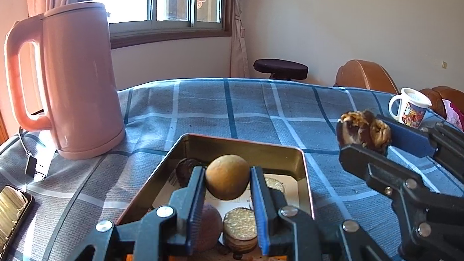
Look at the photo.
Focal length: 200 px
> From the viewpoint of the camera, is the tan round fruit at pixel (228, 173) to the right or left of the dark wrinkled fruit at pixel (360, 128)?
Left
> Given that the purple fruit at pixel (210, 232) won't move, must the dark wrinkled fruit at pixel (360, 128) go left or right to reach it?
Left
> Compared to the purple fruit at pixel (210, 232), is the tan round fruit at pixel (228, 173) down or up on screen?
Up
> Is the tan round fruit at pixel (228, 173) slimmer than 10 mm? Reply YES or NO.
NO
